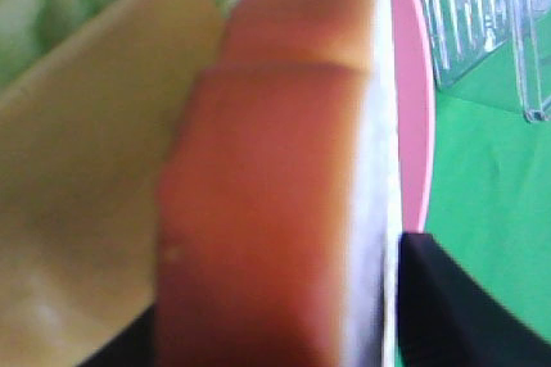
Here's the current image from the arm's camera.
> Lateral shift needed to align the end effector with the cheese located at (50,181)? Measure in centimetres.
left by 5.0 centimetres
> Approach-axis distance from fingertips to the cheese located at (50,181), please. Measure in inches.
0.3 inches
